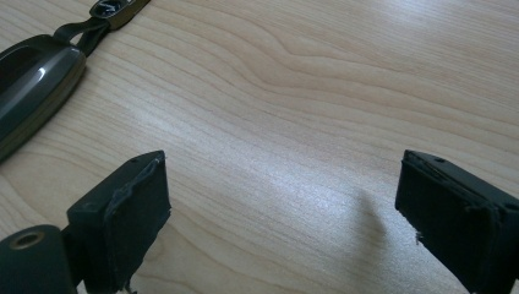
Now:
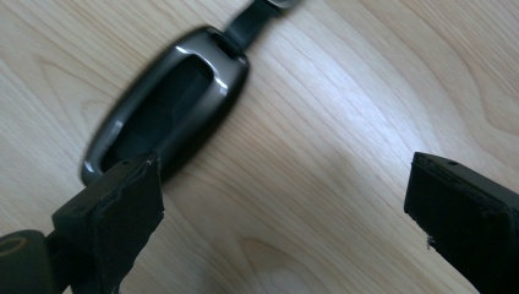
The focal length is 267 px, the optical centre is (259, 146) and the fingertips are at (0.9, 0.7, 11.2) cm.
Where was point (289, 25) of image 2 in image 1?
[123, 34]
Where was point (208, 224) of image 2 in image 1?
[45, 195]
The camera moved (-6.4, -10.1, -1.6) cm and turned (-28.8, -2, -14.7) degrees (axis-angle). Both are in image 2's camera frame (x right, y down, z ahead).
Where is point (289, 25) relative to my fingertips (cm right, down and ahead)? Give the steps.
Match in image 1: (123, 34)
Lens distortion: small
Corrected for the turn = (123, 34) rotated by (28.8, 2, 14.7) degrees = (138, -240)
Disparity in y = -240 − 25 = -265 px
Pixels from centre = -240 − 146 = -386 px
Depth = (focal length × move down − pixels from centre × move ahead) ÷ disparity = (267 × (-10.1) − (-386) × (-1.6)) ÷ (-265) = (-2696.7 − 617.6) ÷ (-265) = -3314.3 ÷ (-265) = 12.5 cm
Right of the camera = (x − centre x) × depth ÷ focal length = (289 − 259) × 12.5 ÷ 267 = 1.4 cm
Down from the camera = (y − centre y) × depth ÷ focal length = (25 − 146) × 12.5 ÷ 267 = -5.7 cm
From the fingertips = (right, down, depth) − fingertips = (1.4, -5.7, 12.5) − (0.9, 0.7, 11.2) = (0.5, -6.4, 1.3) cm
Is that point where the fingertips would close? no
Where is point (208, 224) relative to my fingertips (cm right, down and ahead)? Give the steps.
Match in image 1: (45, 195)
Lens distortion: small
Corrected for the turn = (45, 195) rotated by (28.8, 2, 14.7) degrees = (54, -1)
Disparity in y = -1 − 224 = -225 px
Pixels from centre = -1 − 146 = -147 px
Depth = (focal length × move down − pixels from centre × move ahead) ÷ disparity = (267 × (-10.1) − (-147) × (-1.6)) ÷ (-225) = (-2696.7 − 235.2) ÷ (-225) = -2931.9 ÷ (-225) = 13.0 cm
Right of the camera = (x − centre x) × depth ÷ focal length = (208 − 259) × 13.0 ÷ 267 = -2.5 cm
Down from the camera = (y − centre y) × depth ÷ focal length = (224 − 146) × 13.0 ÷ 267 = 3.8 cm
From the fingertips = (right, down, depth) − fingertips = (-2.5, 3.8, 13.0) − (0.9, 0.7, 11.2) = (-3.4, 3.1, 1.8) cm
Is that point where the fingertips would close? no
